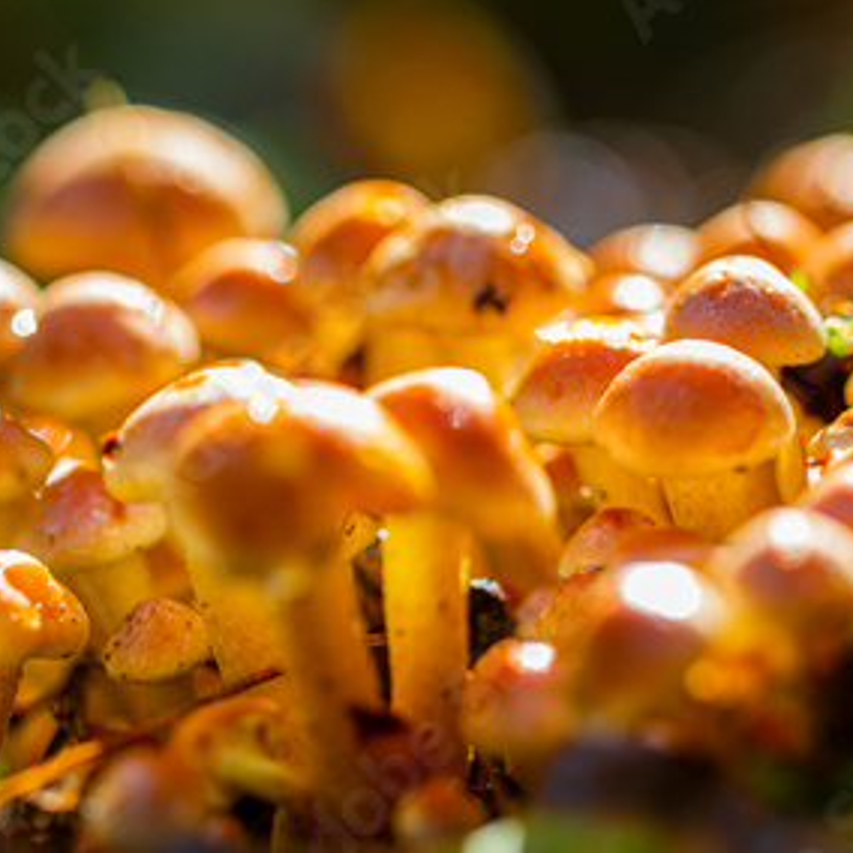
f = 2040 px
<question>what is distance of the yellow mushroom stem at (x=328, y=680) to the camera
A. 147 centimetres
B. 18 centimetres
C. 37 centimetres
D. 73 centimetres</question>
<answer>B</answer>
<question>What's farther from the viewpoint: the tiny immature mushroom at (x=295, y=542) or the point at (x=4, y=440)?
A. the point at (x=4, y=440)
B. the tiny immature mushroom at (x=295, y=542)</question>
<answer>A</answer>
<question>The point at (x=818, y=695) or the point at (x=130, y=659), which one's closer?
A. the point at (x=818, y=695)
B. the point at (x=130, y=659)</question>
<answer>A</answer>
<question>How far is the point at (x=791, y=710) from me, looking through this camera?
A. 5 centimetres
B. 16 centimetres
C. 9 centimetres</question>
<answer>B</answer>
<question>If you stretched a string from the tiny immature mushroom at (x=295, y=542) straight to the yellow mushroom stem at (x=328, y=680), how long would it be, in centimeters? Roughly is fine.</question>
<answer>3 centimetres</answer>
